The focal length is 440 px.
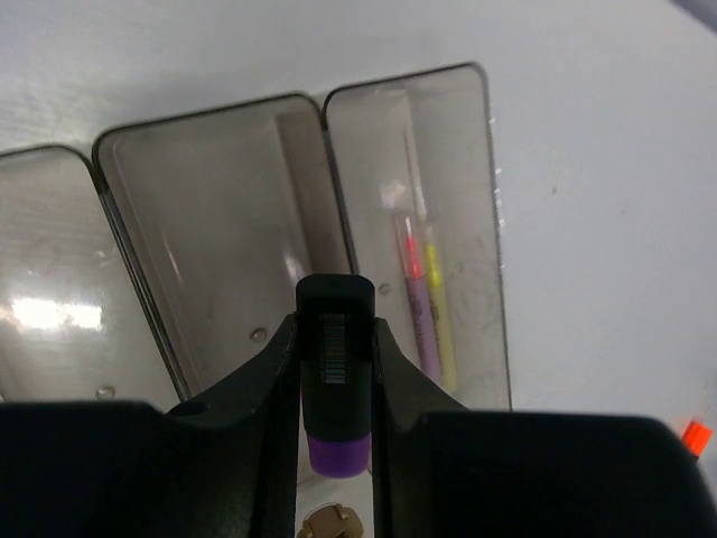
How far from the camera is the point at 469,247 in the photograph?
11.12 inches

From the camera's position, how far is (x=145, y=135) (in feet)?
0.62

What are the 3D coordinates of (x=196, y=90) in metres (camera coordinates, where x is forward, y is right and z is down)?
(0.194, -0.071, -0.081)

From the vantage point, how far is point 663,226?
364 millimetres

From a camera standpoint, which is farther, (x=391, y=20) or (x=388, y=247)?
(x=388, y=247)

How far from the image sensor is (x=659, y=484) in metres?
0.03

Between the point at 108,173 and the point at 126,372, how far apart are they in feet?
0.31

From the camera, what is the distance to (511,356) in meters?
0.33

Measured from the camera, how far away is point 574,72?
0.919 ft

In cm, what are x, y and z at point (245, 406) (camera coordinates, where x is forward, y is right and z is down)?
(7.6, -1.9, 2.3)

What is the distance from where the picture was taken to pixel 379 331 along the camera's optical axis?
0.13 meters

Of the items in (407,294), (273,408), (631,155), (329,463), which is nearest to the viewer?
(273,408)

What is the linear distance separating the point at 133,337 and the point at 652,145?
0.38 meters

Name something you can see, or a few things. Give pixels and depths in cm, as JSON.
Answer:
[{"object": "end bin", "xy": [454, 146], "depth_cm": 25.8}, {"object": "purple marker", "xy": [334, 387], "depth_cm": 15.2}]

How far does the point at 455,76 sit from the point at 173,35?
14.8 centimetres

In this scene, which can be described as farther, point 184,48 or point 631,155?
point 631,155

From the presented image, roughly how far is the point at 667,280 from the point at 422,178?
281 millimetres

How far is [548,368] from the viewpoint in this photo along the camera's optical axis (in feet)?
1.15
